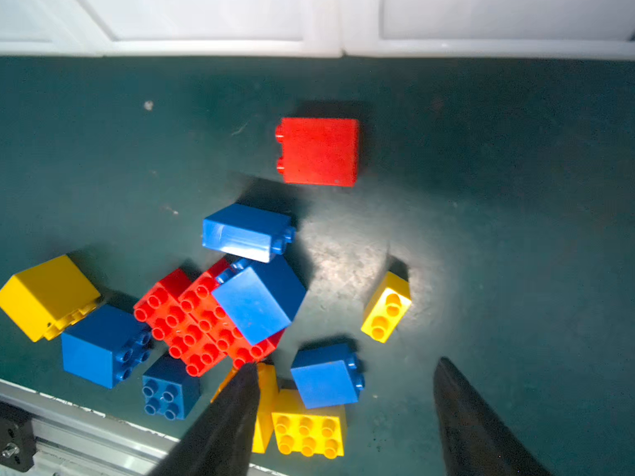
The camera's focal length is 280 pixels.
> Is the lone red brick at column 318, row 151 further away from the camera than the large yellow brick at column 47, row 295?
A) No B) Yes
A
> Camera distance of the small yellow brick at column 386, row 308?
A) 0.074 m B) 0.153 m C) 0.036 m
B
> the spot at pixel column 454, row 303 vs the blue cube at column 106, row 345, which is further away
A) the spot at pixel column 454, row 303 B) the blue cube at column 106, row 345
B
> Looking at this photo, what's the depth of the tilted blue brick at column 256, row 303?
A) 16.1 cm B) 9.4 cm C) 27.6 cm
A
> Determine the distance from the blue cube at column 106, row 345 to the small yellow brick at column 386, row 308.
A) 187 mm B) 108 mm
A
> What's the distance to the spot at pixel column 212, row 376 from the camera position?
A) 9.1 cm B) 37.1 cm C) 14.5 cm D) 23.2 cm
D
